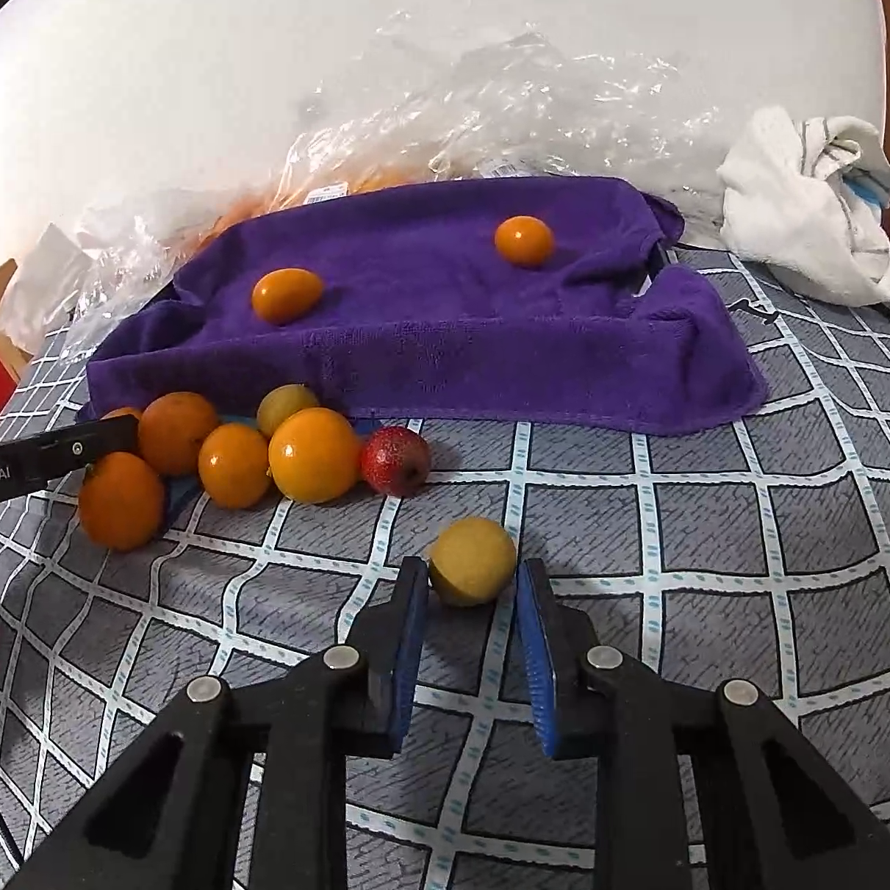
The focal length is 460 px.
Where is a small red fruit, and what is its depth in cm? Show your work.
Pixel: (395, 458)
Edge pixels: (364, 445), (427, 477)
Span in the image = √((427 − 364)² + (477 − 445)²) = 71 px
Real span ≈ 2.4 cm
Distance = focal length × real span ÷ span in the image = 460 × 2.4 ÷ 71 = 15.5 cm
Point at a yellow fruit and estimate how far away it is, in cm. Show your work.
Pixel: (472, 555)
Edge pixels: (472, 517), (472, 605)
Span in the image = 605 − 517 = 88 px
Real span ≈ 2.4 cm
Distance = focal length × real span ÷ span in the image = 460 × 2.4 ÷ 88 = 12.5 cm
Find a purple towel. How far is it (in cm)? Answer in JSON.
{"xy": [424, 323], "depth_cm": 16.0}
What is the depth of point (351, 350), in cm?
16.8
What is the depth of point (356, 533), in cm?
14.7
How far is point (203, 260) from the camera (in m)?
0.29
